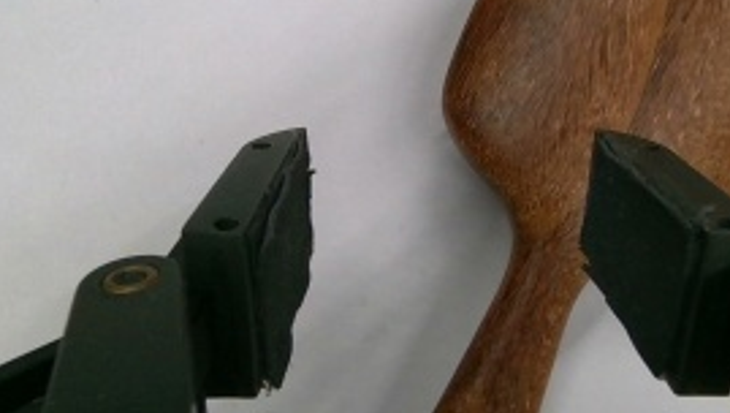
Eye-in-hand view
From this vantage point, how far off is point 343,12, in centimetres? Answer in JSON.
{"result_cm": 18.2}
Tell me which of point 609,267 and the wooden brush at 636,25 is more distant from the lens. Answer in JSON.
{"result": "wooden brush at 636,25"}
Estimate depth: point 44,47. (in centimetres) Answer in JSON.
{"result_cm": 17.8}
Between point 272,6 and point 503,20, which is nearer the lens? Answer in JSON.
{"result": "point 503,20"}
